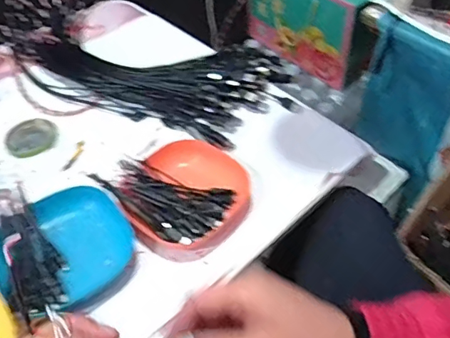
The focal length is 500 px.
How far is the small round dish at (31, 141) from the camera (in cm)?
68.8
